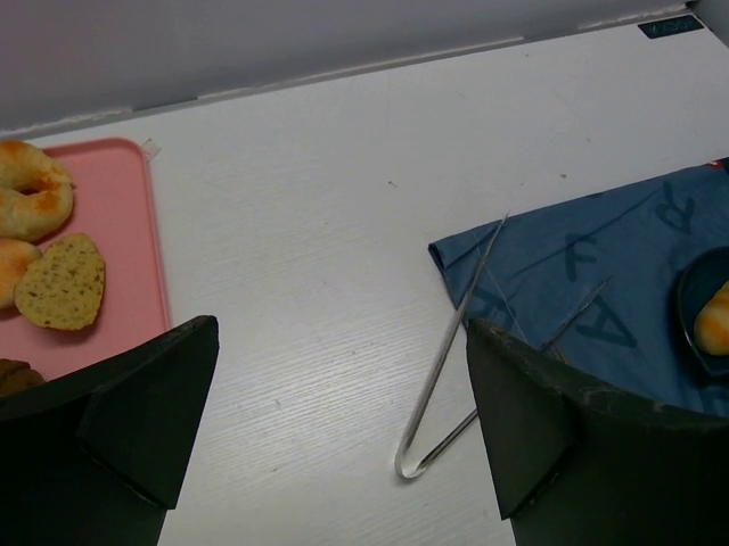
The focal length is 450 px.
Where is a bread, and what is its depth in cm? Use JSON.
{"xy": [59, 292], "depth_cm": 37.2}
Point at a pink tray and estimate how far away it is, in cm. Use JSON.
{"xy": [112, 209], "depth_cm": 44.2}
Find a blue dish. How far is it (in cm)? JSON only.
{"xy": [704, 275], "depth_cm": 45.1}
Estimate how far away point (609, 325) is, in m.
0.438
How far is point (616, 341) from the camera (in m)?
0.431
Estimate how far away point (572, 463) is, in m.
0.075
